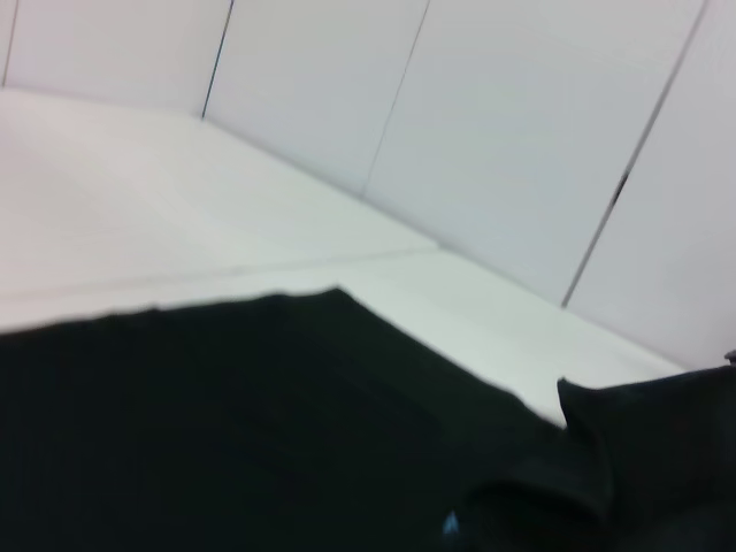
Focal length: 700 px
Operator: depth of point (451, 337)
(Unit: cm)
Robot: 72.4 cm
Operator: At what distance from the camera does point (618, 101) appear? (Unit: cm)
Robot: 93.8 cm
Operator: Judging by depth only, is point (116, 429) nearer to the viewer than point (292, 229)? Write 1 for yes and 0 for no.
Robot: 1
